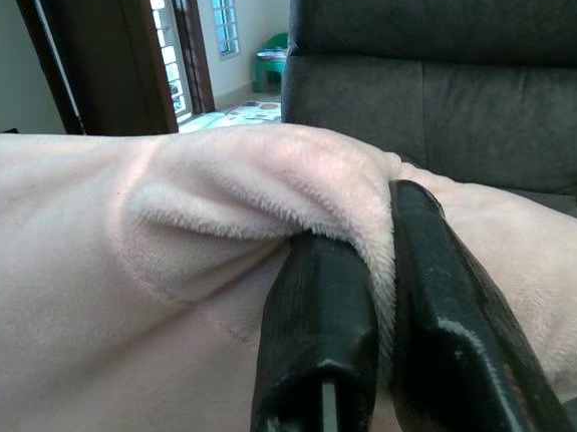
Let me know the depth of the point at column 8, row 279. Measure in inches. 3.9 inches.
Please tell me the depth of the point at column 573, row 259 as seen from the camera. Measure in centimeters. 8.4 centimeters.
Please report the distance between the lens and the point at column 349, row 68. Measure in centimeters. 72.3 centimeters.
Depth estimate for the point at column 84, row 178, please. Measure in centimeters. 10.4 centimeters.
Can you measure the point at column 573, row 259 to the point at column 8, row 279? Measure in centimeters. 12.8 centimeters.
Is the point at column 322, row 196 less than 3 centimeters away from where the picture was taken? No.
